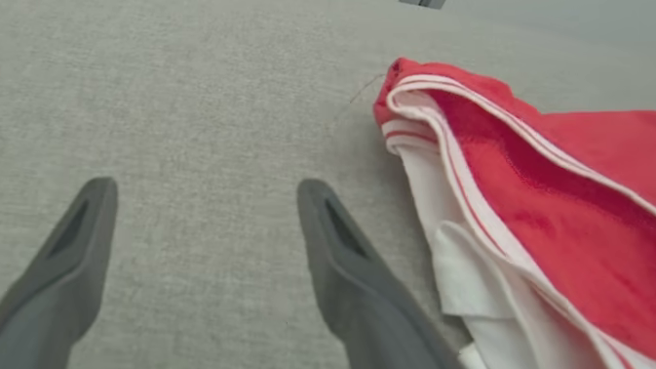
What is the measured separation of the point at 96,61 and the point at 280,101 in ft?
0.302

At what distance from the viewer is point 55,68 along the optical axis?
0.659 ft

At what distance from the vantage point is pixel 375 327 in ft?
0.249

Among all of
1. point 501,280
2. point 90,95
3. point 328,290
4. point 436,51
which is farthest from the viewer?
point 436,51

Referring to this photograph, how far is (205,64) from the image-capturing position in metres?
0.235

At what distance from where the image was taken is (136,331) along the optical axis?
0.430 feet

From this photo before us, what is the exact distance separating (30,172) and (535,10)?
733 mm

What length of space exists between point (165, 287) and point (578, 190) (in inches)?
6.28

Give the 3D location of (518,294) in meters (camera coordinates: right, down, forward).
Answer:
(0.058, 0.033, 0.163)

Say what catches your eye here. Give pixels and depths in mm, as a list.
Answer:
- garment (624, 263): 189 mm

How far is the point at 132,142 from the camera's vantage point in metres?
0.181

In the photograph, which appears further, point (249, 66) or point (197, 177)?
point (249, 66)

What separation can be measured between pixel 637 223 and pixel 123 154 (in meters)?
0.193

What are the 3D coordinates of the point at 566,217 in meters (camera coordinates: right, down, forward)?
(0.086, 0.011, 0.196)

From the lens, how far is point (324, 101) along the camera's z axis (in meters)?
0.237

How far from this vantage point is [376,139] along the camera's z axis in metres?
0.225

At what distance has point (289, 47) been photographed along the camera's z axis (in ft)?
0.886

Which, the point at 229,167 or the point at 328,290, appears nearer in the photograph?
the point at 328,290
